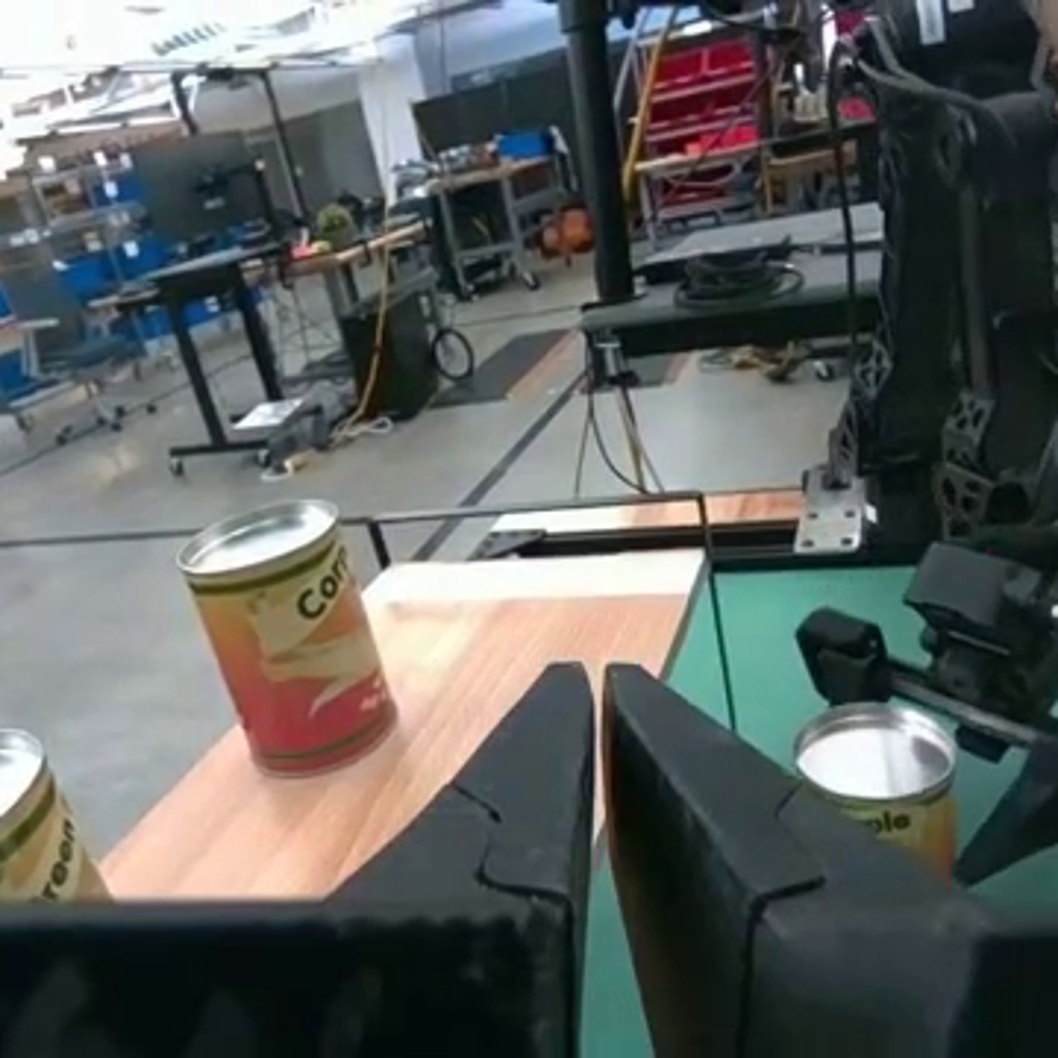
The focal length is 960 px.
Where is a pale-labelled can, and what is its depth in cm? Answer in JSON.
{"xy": [874, 753], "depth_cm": 40.8}
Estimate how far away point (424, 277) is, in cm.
502.7
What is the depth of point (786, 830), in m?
0.067
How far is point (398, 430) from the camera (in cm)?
445.7
